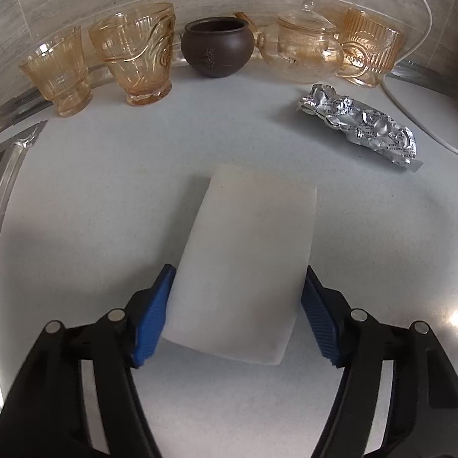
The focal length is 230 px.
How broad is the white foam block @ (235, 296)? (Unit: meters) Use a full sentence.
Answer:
The width of the white foam block @ (235, 296) is 0.060 meters.
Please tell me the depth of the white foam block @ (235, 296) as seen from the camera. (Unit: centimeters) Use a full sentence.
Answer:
The range from the camera to the white foam block @ (235, 296) is 10.0 centimeters.
